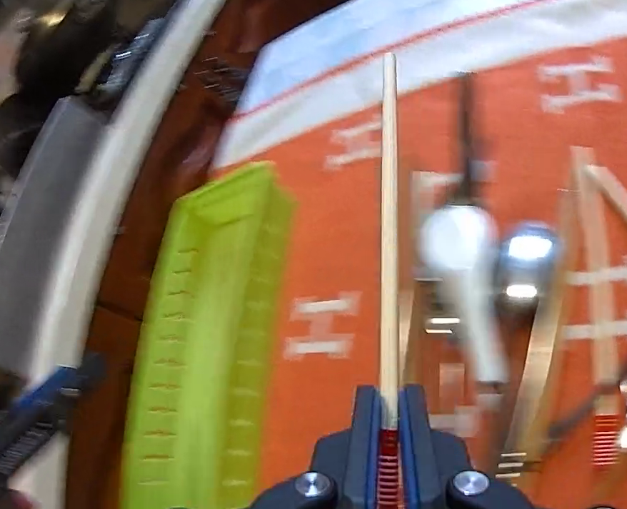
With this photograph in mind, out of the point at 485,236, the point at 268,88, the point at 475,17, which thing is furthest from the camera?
the point at 268,88

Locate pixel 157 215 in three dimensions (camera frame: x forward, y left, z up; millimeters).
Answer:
(559, 210, 54)

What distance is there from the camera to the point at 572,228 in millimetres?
198

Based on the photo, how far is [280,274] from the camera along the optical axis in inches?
12.98

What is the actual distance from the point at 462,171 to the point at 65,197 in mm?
477

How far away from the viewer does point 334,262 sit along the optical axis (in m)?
0.302

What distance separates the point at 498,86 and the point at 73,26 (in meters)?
0.695

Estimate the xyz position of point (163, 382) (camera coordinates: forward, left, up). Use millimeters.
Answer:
(344, 130, -105)

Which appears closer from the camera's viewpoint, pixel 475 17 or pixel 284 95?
pixel 475 17

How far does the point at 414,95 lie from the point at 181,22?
18.70 inches

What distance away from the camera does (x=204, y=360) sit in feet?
1.164

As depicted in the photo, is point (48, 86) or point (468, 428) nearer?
point (468, 428)

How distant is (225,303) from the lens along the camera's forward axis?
0.365 metres

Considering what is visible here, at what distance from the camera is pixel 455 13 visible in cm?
33.9

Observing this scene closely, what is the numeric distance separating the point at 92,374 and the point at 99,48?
692mm

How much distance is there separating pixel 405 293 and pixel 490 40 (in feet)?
0.699

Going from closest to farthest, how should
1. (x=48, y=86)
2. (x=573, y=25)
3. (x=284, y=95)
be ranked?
(x=573, y=25) → (x=284, y=95) → (x=48, y=86)

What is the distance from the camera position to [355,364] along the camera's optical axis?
257mm

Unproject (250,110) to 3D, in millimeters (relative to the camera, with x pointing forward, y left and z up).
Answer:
(492, 78, 169)

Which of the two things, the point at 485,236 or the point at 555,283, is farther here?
the point at 485,236

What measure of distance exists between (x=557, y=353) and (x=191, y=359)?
0.293 m

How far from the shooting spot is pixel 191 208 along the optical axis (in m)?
0.402

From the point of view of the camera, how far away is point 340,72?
0.402m
